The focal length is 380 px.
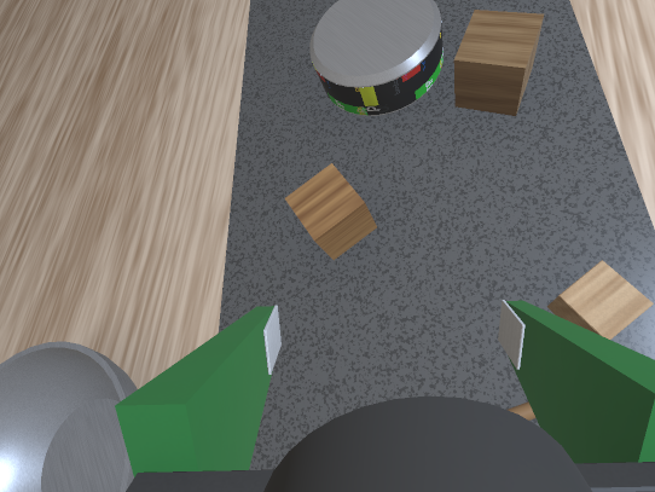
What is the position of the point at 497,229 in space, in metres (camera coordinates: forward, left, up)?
(0.196, -0.094, 0.009)

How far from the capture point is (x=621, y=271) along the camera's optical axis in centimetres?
16.9

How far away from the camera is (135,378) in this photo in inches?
9.43

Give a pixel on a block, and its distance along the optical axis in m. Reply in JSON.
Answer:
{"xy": [331, 212], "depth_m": 0.196}

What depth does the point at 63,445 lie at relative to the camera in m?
0.235

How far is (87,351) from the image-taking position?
205mm

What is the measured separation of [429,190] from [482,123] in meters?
0.054

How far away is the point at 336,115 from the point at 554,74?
14.0 centimetres

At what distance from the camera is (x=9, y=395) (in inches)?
9.04

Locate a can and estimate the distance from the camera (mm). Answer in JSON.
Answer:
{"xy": [378, 48], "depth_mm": 223}

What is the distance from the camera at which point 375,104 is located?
0.769 ft

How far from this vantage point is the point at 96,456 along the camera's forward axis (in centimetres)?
22.5

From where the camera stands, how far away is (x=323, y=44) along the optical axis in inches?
9.41

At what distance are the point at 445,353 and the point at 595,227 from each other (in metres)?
0.100

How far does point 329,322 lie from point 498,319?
89 mm

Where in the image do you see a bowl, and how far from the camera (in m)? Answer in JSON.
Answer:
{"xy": [32, 467], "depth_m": 0.233}

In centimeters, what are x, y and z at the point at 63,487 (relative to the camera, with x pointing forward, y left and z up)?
(22.5, 14.4, -13.4)
